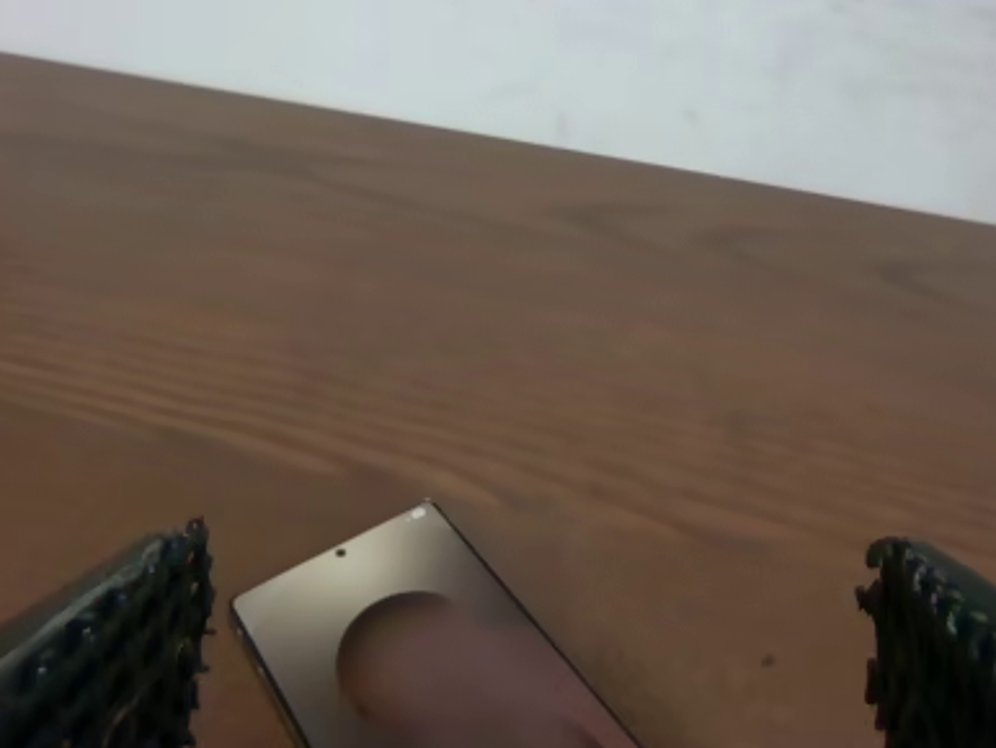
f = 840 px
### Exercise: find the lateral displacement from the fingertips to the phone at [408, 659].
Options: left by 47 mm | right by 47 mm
left by 47 mm

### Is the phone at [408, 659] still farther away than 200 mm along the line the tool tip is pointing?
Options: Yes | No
No

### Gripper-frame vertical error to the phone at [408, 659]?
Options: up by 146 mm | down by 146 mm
down by 146 mm

